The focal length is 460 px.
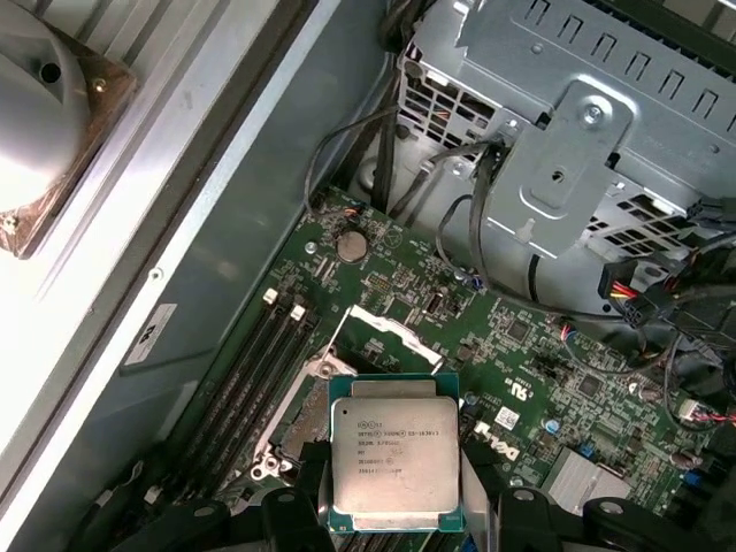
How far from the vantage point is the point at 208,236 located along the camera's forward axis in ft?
0.636

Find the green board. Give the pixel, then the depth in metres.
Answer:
[523, 345], 0.299 metres

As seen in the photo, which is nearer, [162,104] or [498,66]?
[498,66]

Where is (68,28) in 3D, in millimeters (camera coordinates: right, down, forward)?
(-224, -190, 336)

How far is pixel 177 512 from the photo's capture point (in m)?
0.101

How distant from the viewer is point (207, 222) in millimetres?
186

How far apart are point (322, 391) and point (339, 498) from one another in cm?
15.3

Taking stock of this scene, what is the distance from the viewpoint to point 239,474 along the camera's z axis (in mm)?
299

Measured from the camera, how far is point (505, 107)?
0.227m

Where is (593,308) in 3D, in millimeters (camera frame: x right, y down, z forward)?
(155, 18, 310)

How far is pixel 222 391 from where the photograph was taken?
302 mm

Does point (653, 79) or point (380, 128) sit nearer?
point (653, 79)

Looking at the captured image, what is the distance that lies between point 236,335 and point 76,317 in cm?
12.6

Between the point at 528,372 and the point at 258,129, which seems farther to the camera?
the point at 528,372

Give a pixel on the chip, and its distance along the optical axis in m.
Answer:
[395,466], 0.146 m

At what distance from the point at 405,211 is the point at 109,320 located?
0.211 metres

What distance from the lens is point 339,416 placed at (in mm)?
147

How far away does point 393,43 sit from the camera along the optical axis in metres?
0.254

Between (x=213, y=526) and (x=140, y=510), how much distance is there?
25.6 centimetres
